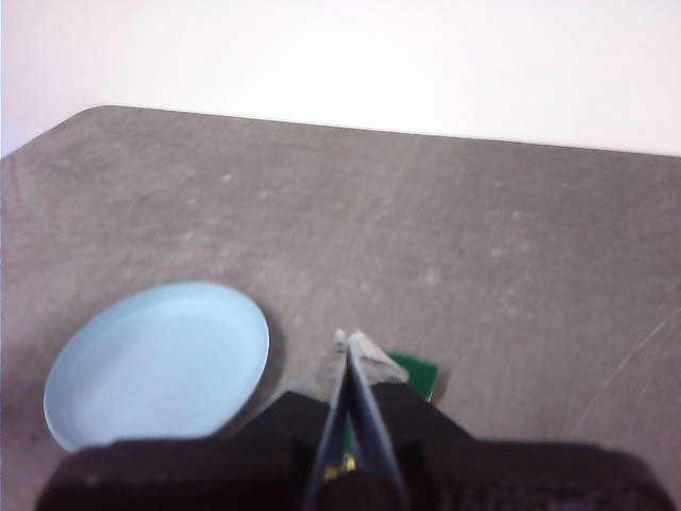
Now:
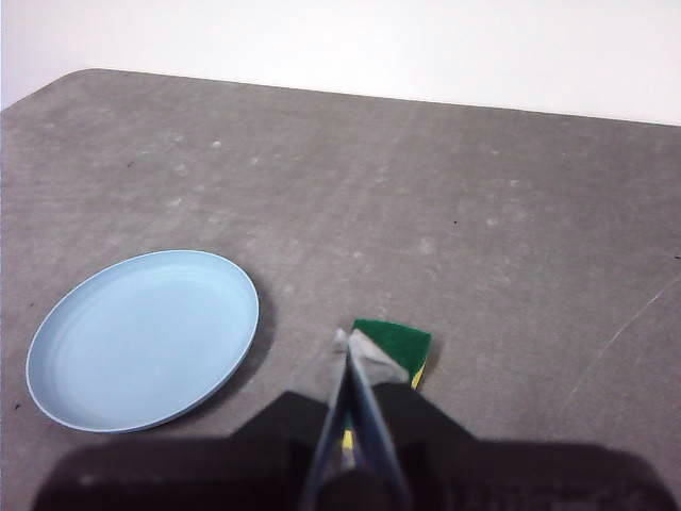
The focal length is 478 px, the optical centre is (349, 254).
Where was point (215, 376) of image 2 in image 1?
[227, 408]
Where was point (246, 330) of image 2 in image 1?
[255, 362]
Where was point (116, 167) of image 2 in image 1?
[130, 202]
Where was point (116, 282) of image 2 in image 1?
[130, 315]
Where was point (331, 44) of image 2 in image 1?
[337, 81]
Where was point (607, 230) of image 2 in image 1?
[609, 260]
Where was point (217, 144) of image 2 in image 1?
[227, 178]
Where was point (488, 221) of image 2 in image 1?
[492, 252]
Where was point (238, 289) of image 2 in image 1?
[249, 321]
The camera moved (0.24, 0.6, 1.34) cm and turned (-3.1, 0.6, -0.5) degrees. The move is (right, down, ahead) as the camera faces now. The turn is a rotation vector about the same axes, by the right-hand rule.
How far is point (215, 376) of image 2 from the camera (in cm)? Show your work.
Same point in image 1: (227, 408)
Lens distortion: small
Corrected for the turn = (227, 408) rotated by (3.1, -0.6, 0.5) degrees = (222, 379)
Shift in x = 222 − 215 = 7 px, too small to triangulate
Depth ≈ 40.8 cm
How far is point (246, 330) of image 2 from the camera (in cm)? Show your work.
Same point in image 1: (255, 362)
Lens distortion: small
Corrected for the turn = (255, 362) rotated by (3.1, -0.6, 0.5) degrees = (250, 334)
Shift in x = 250 − 246 = 4 px, too small to triangulate
Depth ≈ 43.8 cm
